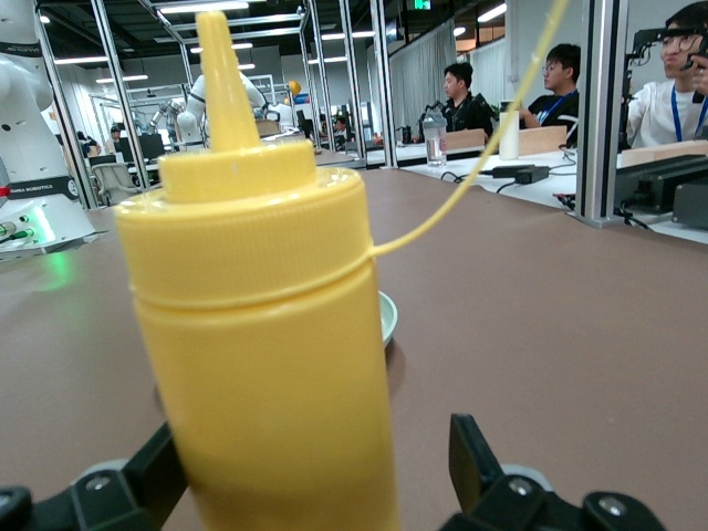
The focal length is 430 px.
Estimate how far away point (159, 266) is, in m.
0.088
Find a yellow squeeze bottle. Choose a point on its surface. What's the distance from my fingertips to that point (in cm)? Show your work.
Where the fingertips would meet: at (328, 423), depth: about 16.4 cm
Yellow squeeze bottle: at (249, 254), depth: about 8.7 cm
Ahead = object depth - fingertip depth = 8.7 - 16.4 = -7.7 cm
Right of the fingertips: about -1.1 cm
Down from the fingertips: about -6.2 cm
Straight-line distance = sqrt(ahead^2 + right^2 + down^2) = sqrt((-7.7)^2 + (-1.1)^2 + (-6.2)^2) = 9.9 cm
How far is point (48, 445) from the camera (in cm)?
27.9
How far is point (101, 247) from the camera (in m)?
0.890
